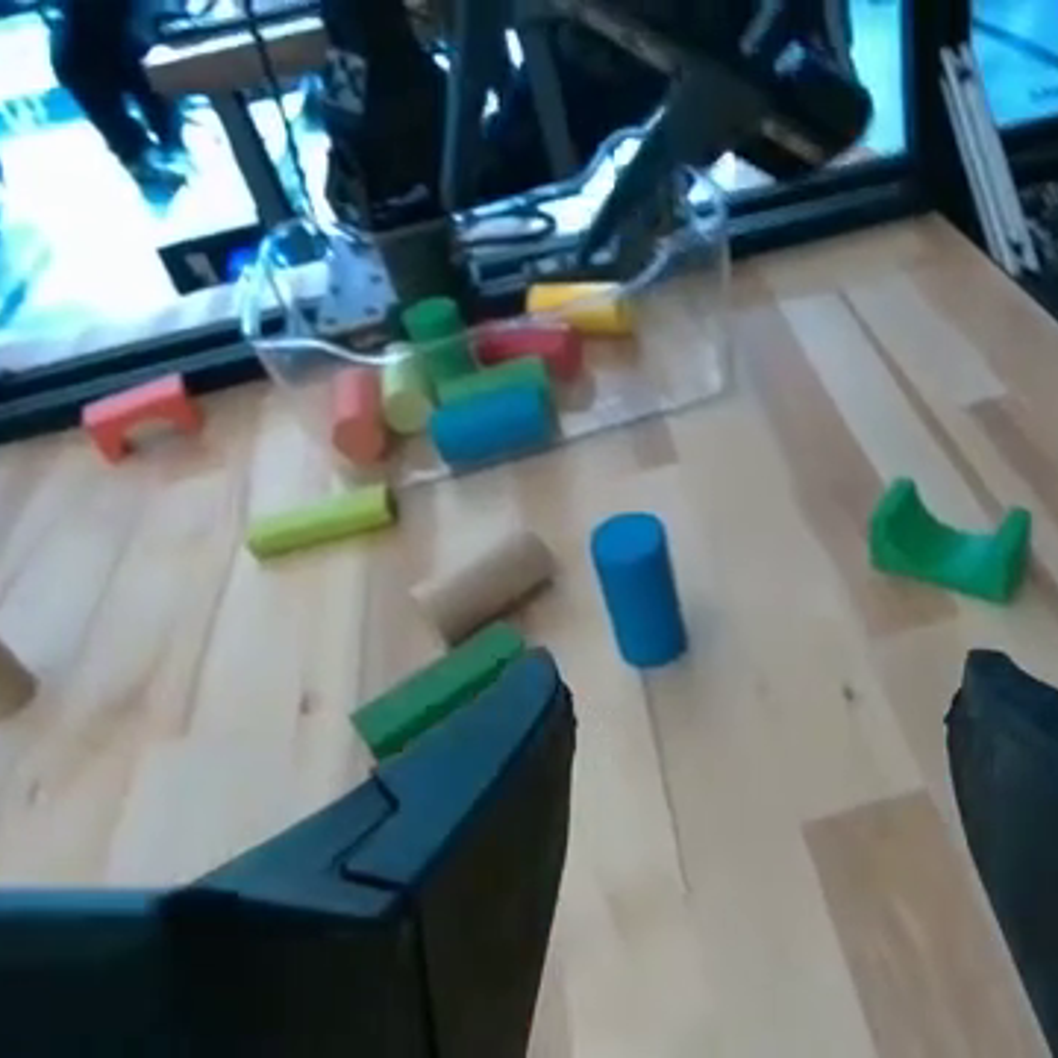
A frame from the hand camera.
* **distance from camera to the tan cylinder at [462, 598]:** 41.5 centimetres
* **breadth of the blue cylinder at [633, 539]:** 2.9 centimetres
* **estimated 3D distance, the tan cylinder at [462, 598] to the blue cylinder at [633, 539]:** 9.5 centimetres
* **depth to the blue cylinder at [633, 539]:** 36.5 centimetres
